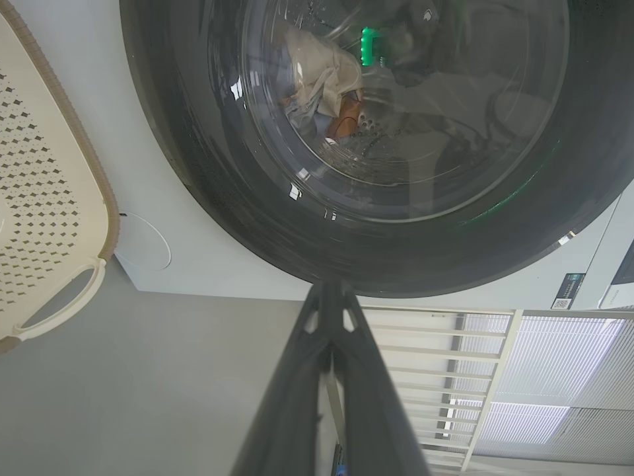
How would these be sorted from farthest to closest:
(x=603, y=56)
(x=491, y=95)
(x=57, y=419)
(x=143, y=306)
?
(x=143, y=306)
(x=57, y=419)
(x=491, y=95)
(x=603, y=56)

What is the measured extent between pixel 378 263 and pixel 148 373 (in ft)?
1.597

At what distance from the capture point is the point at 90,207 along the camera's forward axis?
37.8 cm

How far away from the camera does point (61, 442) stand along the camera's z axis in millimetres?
440

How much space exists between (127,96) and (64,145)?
0.082 meters

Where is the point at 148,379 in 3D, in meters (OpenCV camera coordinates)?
(-0.302, 0.255, 0.602)

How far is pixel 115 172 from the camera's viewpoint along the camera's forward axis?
16.26 inches

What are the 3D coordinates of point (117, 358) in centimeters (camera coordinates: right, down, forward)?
(-31.9, 19.4, 53.8)

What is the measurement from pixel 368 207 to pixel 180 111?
223mm

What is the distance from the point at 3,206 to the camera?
0.384m

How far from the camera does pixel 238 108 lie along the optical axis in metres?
0.320

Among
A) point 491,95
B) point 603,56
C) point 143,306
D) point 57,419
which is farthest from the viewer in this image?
point 143,306

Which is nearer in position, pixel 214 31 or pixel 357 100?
pixel 214 31

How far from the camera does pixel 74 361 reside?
467mm

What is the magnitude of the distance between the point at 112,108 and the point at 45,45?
86 millimetres

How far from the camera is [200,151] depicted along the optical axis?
0.327 metres

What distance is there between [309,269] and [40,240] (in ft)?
1.039

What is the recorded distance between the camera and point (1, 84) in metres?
0.305

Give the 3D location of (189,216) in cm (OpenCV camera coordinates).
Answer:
(-16.4, -2.8, 43.2)

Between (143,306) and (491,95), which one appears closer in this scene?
(491,95)

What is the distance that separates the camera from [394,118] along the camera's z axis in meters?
0.406

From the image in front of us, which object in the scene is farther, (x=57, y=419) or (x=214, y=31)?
(x=57, y=419)

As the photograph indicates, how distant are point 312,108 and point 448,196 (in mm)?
205
